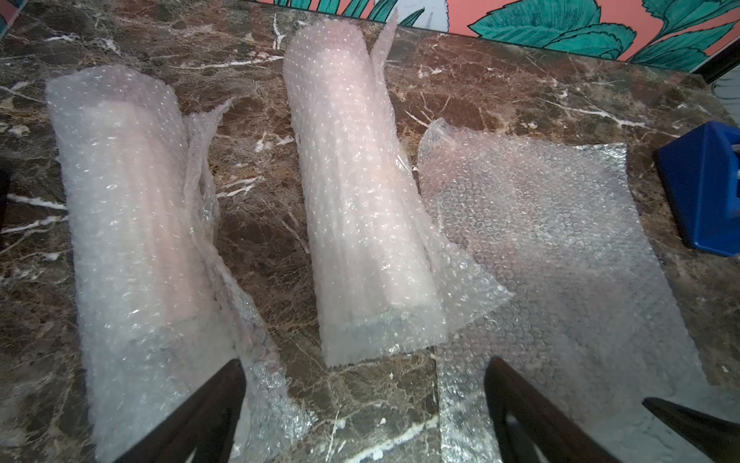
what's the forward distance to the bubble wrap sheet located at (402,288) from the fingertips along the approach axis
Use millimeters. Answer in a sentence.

The along-axis distance from the fingertips to the bubble wrap sheet located at (402,288) works out to 69 mm.

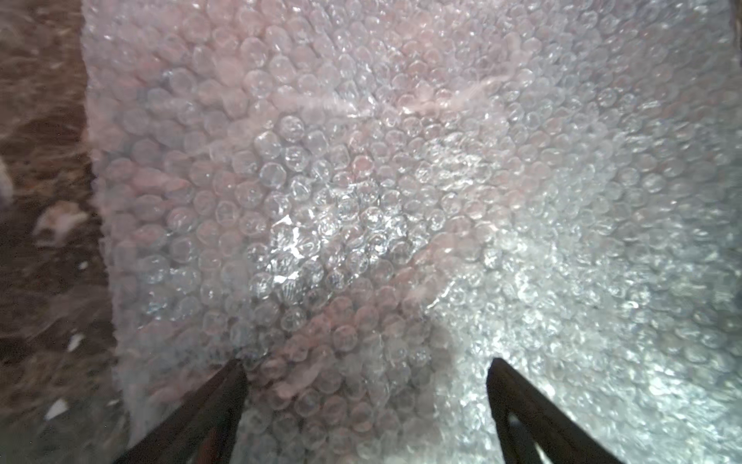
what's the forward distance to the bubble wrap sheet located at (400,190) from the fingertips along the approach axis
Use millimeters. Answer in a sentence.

The along-axis distance from the fingertips to the bubble wrap sheet located at (400,190) works out to 49 mm.

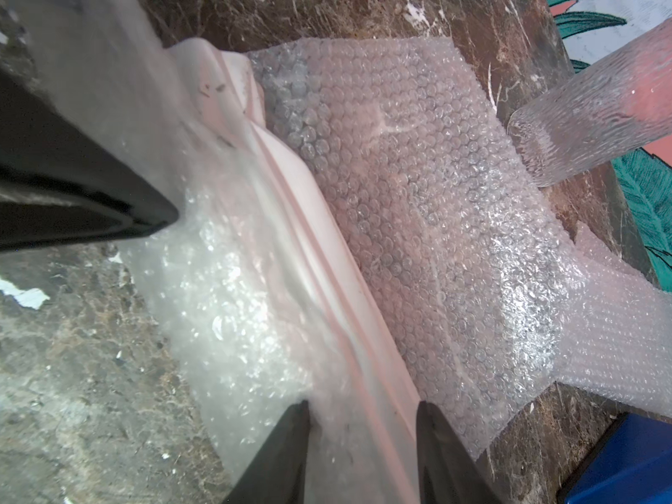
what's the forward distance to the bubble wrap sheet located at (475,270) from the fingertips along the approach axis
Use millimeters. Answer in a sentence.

The along-axis distance from the fingertips to the bubble wrap sheet located at (475,270) works out to 127 mm.

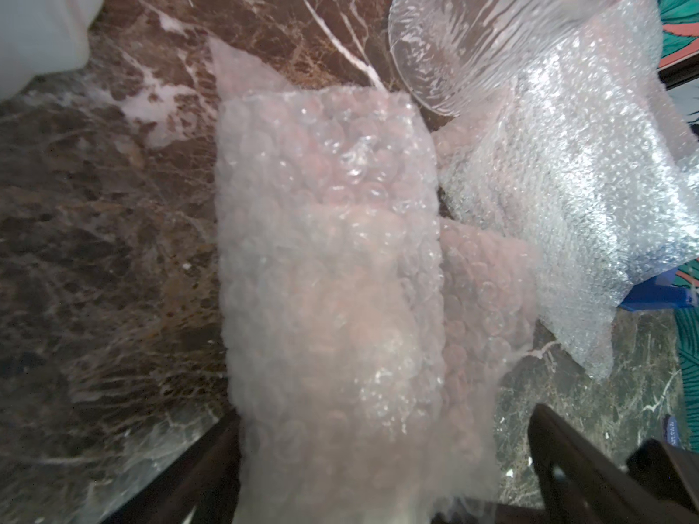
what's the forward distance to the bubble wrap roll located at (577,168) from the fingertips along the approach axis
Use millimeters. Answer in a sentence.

The along-axis distance from the fingertips to the bubble wrap roll located at (577,168) works out to 227 mm.

